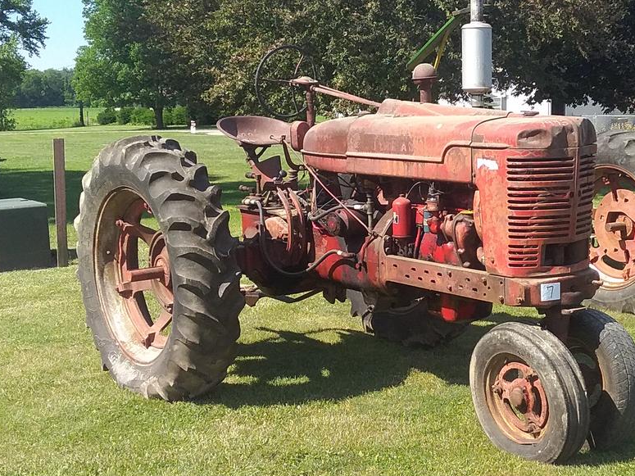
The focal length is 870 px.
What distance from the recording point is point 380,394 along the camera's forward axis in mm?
4949

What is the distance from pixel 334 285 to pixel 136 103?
179ft

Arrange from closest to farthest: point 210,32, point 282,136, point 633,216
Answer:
point 282,136 < point 633,216 < point 210,32

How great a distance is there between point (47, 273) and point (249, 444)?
4.86 m

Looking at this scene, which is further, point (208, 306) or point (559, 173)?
point (208, 306)

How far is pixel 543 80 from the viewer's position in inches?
597

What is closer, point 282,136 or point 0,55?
point 282,136

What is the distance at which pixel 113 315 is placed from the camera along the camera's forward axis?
18.4 ft

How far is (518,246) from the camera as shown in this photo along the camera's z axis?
3.94 m

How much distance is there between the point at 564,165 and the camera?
3.92 meters

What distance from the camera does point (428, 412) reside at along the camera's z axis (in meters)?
4.62

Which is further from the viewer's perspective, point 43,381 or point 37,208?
point 37,208

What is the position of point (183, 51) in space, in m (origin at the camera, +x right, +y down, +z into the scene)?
(-2.55, -3.56, 16.92)

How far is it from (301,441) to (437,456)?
2.28ft

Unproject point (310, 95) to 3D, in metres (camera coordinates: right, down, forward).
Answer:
(-0.04, -0.88, 5.42)

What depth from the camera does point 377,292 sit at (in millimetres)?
4969

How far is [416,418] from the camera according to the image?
4.56m

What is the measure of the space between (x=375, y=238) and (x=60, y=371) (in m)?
2.24

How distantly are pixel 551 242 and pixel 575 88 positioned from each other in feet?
47.3

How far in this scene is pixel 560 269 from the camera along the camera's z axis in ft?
13.0

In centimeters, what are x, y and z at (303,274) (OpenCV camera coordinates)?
(-8, 22, 532)

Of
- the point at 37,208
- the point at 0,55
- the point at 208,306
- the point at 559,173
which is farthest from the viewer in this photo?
the point at 0,55

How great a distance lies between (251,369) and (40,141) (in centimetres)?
3581
